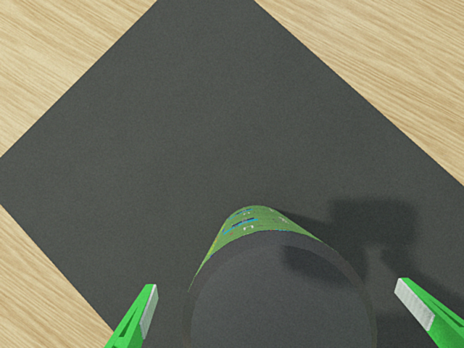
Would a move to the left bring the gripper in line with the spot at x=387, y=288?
No
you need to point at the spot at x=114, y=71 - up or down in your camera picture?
up
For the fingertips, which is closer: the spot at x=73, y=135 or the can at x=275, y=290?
can at x=275, y=290
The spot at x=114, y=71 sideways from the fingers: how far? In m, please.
left by 0.126
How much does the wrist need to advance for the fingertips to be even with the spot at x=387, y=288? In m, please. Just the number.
0.066
